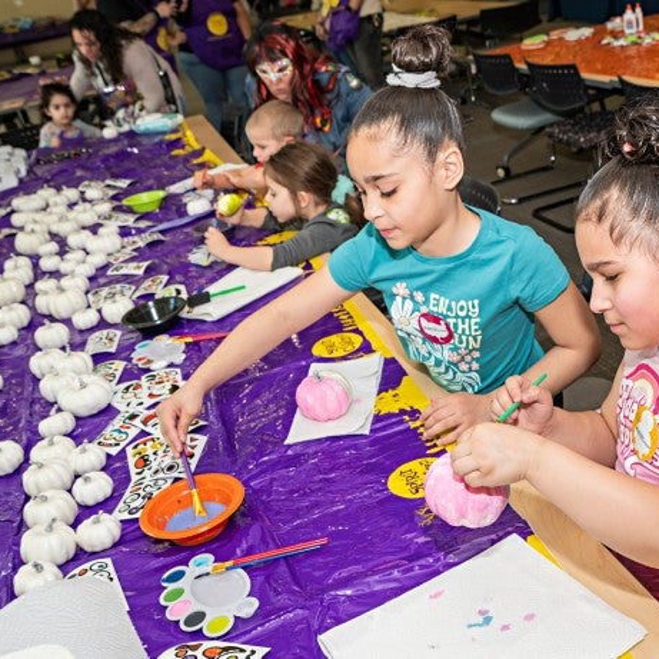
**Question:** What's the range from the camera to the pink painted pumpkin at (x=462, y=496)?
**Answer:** About 112.6 cm

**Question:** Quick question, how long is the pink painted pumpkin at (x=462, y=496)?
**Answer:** About 9.0 cm

